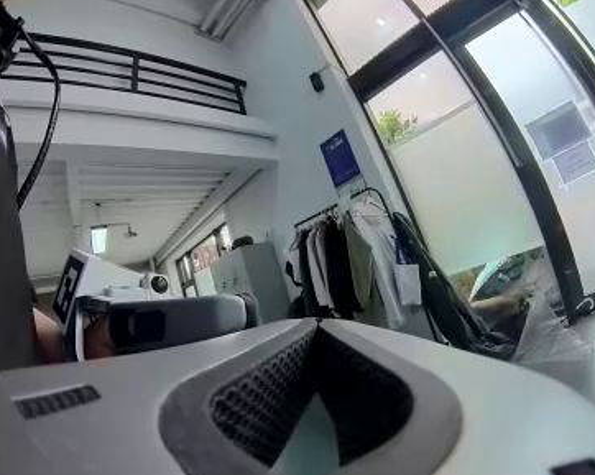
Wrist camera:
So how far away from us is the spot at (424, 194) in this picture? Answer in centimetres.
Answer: 195.7
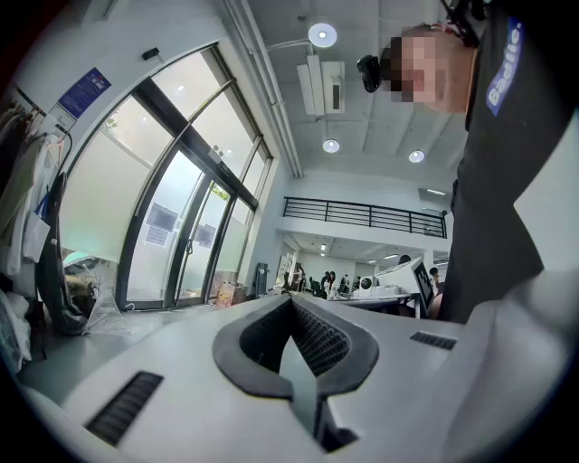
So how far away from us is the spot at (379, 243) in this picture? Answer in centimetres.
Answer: 391.8
